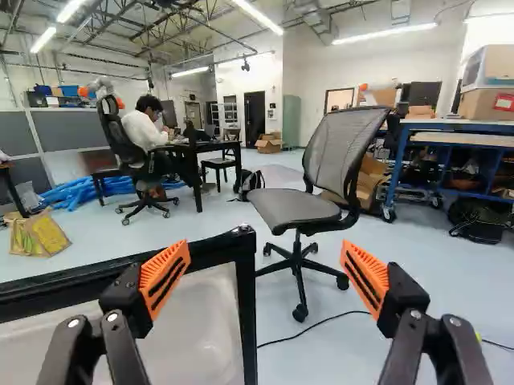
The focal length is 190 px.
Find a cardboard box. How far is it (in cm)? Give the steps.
Location: (270, 142)
Endpoints: (255, 146), (281, 141)
Size in the image = √((281 − 255)² + (146 − 141)²) = 26 px
Actual size ≈ 83.8 cm
Depth = focal length × actual size / size in the image = 190 × 83.8 / 26 = 612.4 cm
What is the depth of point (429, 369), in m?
0.78
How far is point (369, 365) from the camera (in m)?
0.80
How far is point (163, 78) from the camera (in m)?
6.95
